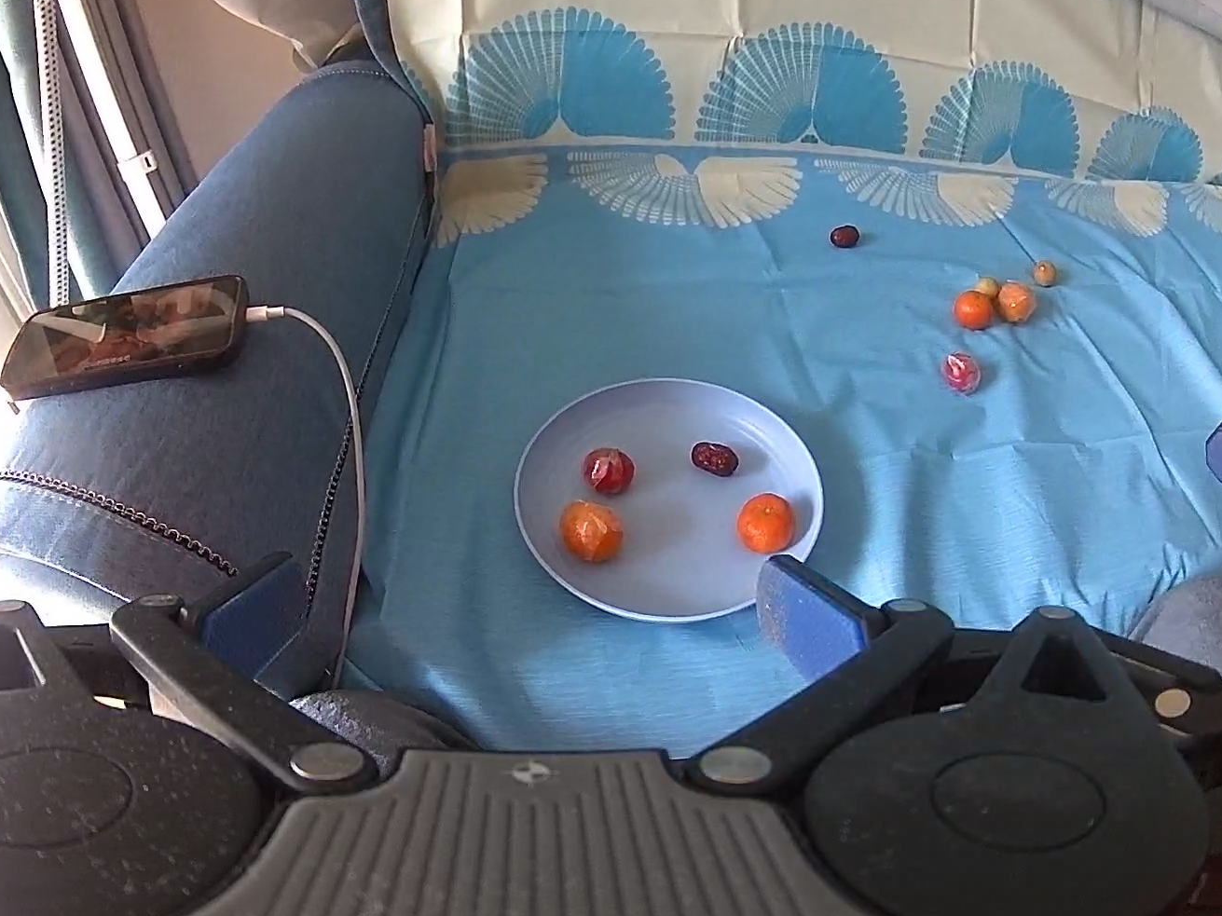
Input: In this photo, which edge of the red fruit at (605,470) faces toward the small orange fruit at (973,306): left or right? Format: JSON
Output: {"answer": "right"}
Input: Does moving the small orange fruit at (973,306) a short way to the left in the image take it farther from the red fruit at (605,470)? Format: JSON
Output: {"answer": "no"}
